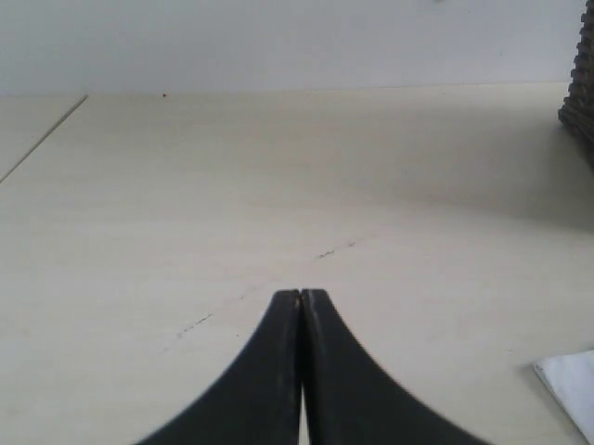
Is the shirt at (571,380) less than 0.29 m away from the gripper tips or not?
Yes
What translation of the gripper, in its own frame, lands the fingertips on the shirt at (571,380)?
Right: 0.155 m / down: 0.115 m / forward: 0.109 m
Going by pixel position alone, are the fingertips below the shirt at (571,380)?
No
